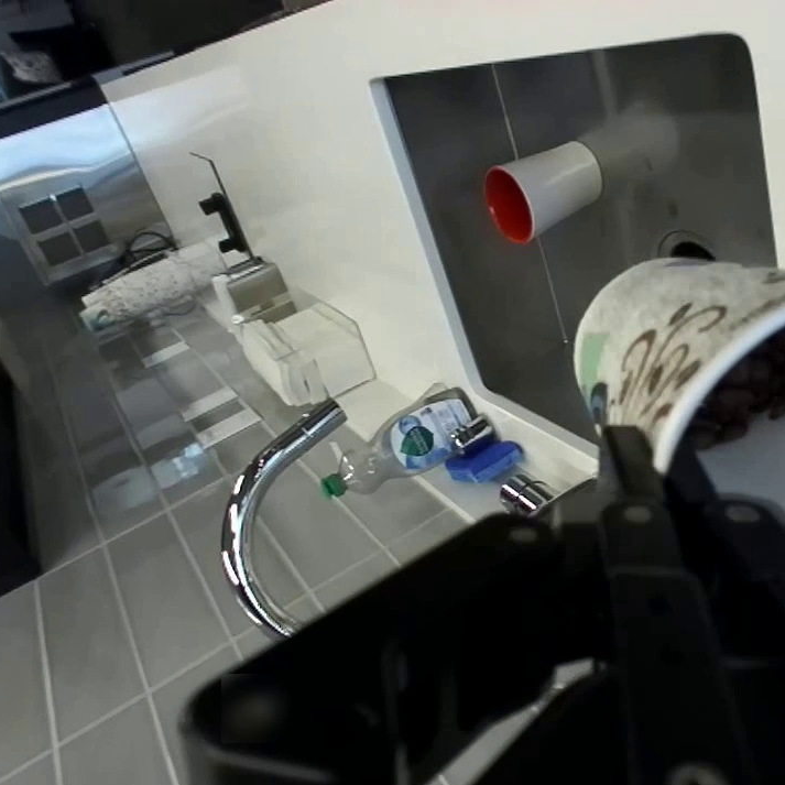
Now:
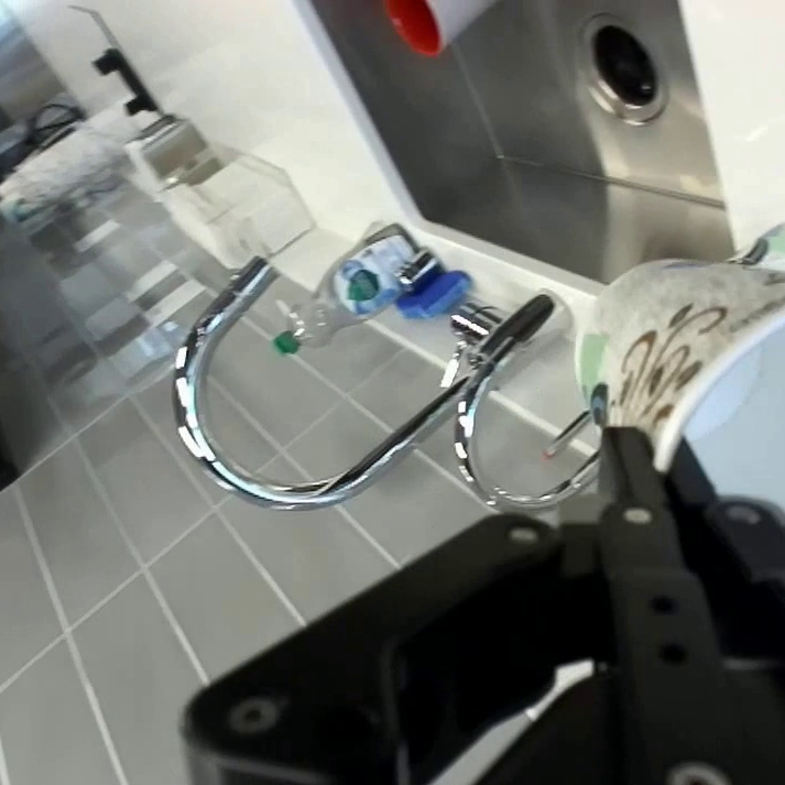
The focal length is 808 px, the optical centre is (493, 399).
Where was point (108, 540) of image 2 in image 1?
[116, 654]
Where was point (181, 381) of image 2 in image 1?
[233, 508]
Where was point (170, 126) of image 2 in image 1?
[256, 267]
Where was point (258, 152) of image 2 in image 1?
[334, 302]
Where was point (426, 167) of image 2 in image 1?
[495, 340]
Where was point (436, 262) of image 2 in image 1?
[491, 430]
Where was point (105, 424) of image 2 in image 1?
[136, 534]
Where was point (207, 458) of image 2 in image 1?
[242, 585]
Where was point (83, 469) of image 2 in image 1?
[106, 577]
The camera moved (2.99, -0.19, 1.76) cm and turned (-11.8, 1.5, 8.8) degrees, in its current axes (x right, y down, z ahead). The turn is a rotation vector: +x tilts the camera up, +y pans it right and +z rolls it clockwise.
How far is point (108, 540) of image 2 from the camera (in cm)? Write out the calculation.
Same point in image 1: (116, 654)
Lens distortion: small
With the camera's turn undone = (116, 654) rotated by (11.8, -1.5, -8.8) degrees = (139, 536)
Parallax in x = 139 - 108 = 31 px
Pixels from centre = 139 - 493 = -354 px
Depth = (focal length * move right - pixels from centre * move ahead) / parallax = (808 * 2.99 - (-354) * 1.76) / 31 = (2415.92 - (-623.04)) / 31 = 3038.96 / 31 = 98.0 cm
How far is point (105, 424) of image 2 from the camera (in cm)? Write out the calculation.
Same point in image 1: (136, 534)
Lens distortion: small
With the camera's turn undone = (136, 534) rotated by (11.8, -1.5, -8.8) degrees = (130, 422)
Parallax in x = 130 - 105 = 25 px
Pixels from centre = 130 - 493 = -363 px
Depth = (focal length * move right - pixels from centre * move ahead) / parallax = (808 * 2.99 - (-363) * 1.76) / 25 = (2415.92 - (-638.88)) / 25 = 3054.8 / 25 = 122.2 cm
